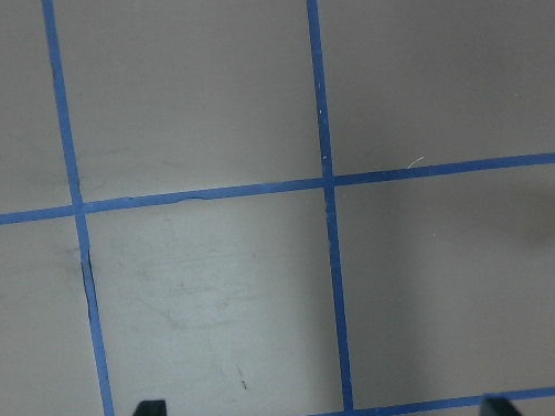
Estimate the camera's range to pixel (373, 317). Report lengths in centimeters. Use a full sentence. -> From the lens, pixel (373, 317) is about 50.5 cm away.
Tell me the distance between the camera and pixel (54, 168). Report lengths in centimeters. Use a full sentence. -> The z-distance from the camera to pixel (54, 168) is 48.6 cm.
What depth would a depth sensor at the camera report for pixel (434, 177)? Report lengths in centimeters. Use a full sentence. -> In camera coordinates, pixel (434, 177) has a depth of 49.4 cm.
Please compute the straight-line distance between pixel (359, 118) and pixel (278, 226). Report lengths in centimeters. Use a full sentence. -> As the crow flies, pixel (359, 118) to pixel (278, 226) is 12.9 cm.
From this vantage point, how far off is pixel (359, 118)? Report lengths in centimeters. Use a full sentence. -> The camera sees pixel (359, 118) at a depth of 48.8 cm.
